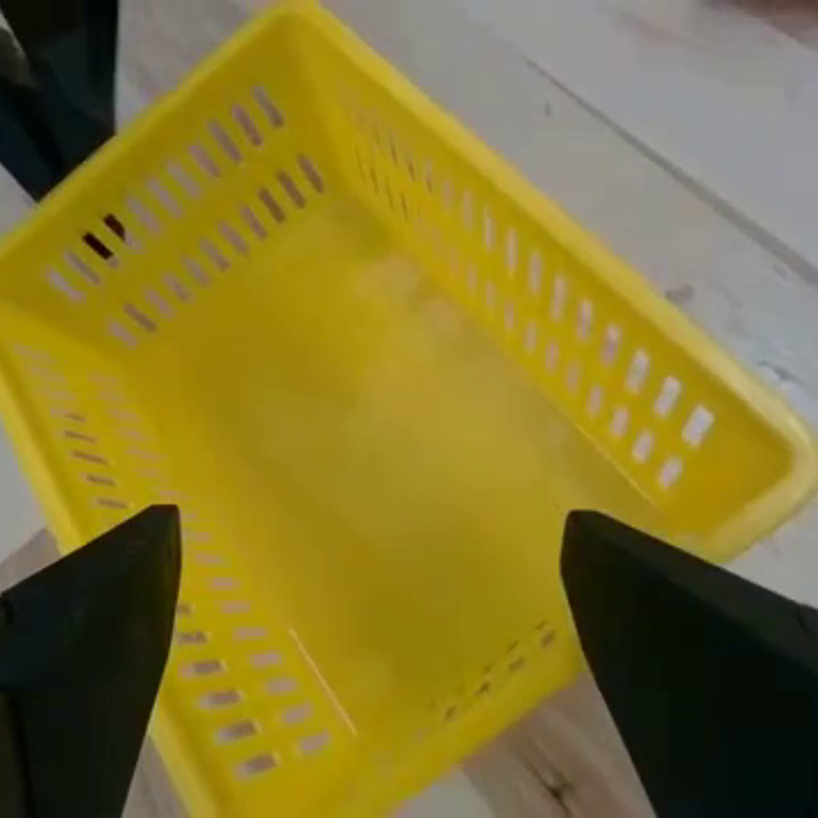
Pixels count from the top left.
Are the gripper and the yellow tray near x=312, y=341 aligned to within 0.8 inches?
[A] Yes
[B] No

[A]

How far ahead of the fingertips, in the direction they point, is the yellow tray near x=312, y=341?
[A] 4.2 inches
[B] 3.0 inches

[A]

